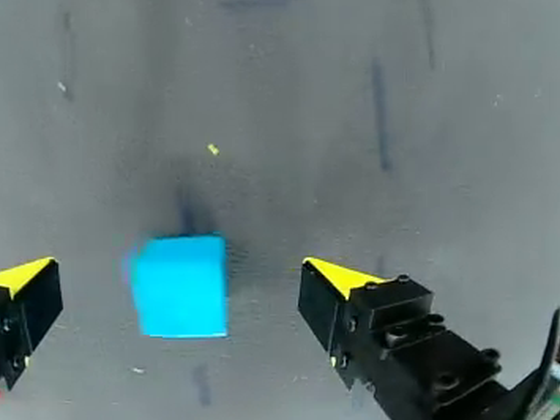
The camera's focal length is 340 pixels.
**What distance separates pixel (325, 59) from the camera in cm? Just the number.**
12.1

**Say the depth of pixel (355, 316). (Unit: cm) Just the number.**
8.2

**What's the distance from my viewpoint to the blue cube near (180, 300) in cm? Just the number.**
10.6

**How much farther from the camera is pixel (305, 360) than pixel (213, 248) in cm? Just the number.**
3.5

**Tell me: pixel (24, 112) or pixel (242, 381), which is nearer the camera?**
pixel (24, 112)

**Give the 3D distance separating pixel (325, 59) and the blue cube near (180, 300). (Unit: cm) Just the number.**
10.4

